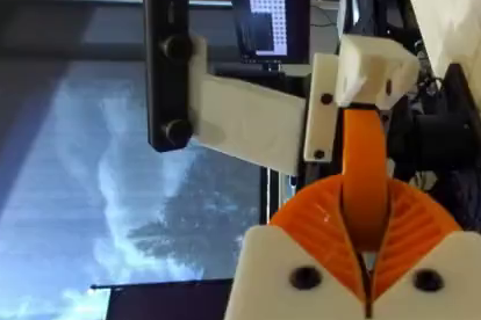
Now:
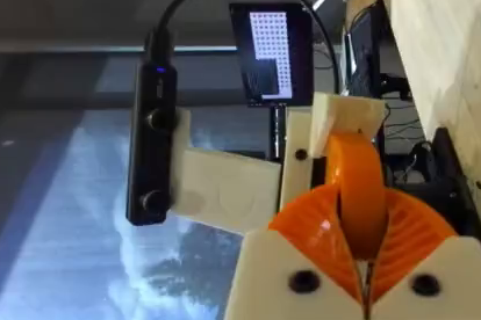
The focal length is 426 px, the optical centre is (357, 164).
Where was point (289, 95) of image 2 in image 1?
[284, 52]
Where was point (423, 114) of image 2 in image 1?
[432, 50]
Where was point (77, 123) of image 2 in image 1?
[62, 74]
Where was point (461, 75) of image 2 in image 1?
[479, 6]
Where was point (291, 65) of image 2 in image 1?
[286, 20]
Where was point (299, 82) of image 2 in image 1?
[294, 39]
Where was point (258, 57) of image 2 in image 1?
[253, 10]
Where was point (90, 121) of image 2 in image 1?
[76, 72]
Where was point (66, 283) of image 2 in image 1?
[53, 235]
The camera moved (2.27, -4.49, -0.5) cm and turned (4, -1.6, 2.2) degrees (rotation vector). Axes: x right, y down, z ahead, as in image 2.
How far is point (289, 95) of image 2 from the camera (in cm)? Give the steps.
Same point in image 1: (284, 52)
Lens distortion: small
Corrected for the turn = (284, 52) rotated by (-4, 1.6, -2.2) degrees = (294, 86)
Shift in y = 86 - 95 = -9 px, too small to triangulate
Estimated depth ~ 226.2 cm
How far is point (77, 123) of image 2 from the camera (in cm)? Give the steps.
Same point in image 1: (62, 74)
Lens distortion: small
Corrected for the turn = (62, 74) rotated by (-4, 1.6, -2.2) degrees = (80, 117)
Shift in y = 117 - 123 = -6 px, too small to triangulate
Estimated depth ~ 286.5 cm
